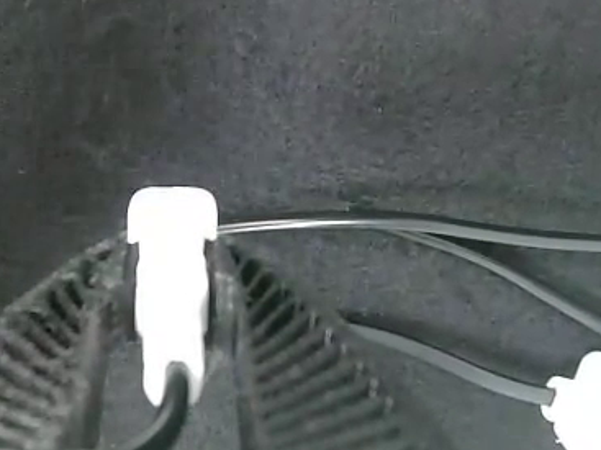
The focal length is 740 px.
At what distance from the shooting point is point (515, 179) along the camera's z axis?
7.81 inches

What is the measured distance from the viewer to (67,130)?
0.186 m

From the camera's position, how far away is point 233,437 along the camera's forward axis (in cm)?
21.8

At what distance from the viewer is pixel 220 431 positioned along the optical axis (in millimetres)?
216

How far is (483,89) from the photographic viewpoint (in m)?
0.190

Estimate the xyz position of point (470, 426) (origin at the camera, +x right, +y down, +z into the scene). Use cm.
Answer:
(4.7, 5.5, 22.1)

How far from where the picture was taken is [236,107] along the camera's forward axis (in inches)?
7.38

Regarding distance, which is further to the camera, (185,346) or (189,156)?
(189,156)

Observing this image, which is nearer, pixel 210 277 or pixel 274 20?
pixel 210 277

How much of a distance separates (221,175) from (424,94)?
2.18 inches

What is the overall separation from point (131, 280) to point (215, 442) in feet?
0.364

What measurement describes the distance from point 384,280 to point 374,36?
65 mm

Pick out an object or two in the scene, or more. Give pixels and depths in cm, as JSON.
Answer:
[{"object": "plug", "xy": [172, 274], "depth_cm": 12.4}]

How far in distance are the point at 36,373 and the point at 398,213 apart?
0.402ft

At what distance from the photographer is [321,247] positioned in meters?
0.201

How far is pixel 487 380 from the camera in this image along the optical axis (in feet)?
0.707

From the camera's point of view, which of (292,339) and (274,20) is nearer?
(292,339)

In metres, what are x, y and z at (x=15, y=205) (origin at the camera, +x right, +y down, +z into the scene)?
(-0.076, -0.005, 0.192)
